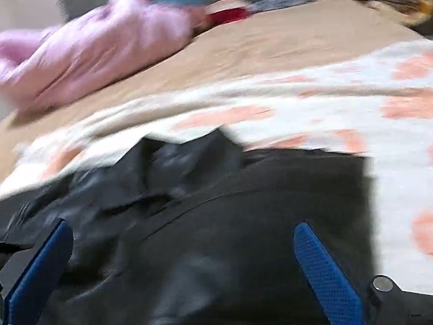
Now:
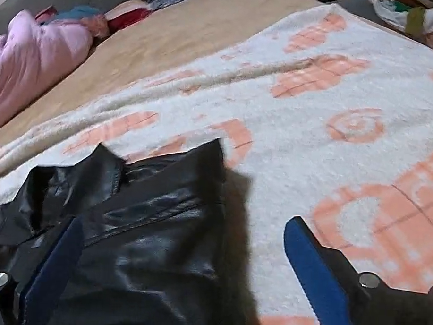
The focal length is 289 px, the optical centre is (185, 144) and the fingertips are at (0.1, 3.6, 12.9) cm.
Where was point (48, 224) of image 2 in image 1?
[159, 192]
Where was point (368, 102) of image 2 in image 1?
out of view
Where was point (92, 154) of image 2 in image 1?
[210, 135]
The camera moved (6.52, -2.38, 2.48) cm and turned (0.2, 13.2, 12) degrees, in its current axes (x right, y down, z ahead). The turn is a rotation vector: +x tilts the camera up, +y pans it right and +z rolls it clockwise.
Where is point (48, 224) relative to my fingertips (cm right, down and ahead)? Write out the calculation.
In image 1: (159, 192)
Lens distortion: too large to triangulate
Depth by eye ≈ 30.4 cm
Right of the camera ≈ -16.0 cm
Down from the camera ≈ 9.4 cm
From the fingertips = (right, down, depth) − fingertips = (-16.0, 9.4, 30.4) − (0.1, 3.6, 12.9) = (-16.1, 5.8, 17.5) cm
Would the fingertips close on that exact spot? no
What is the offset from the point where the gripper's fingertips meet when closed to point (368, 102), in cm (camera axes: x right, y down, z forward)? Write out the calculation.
In image 1: out of view, so can't triangulate
Depth by eye ≈ 27.1 cm
Right of the camera ≈ 20.3 cm
Down from the camera ≈ -4.7 cm
From the fingertips = (right, down, depth) − fingertips = (20.3, -4.7, 27.1) − (0.1, 3.6, 12.9) = (20.2, -8.3, 14.2) cm
Would the fingertips close on that exact spot? no
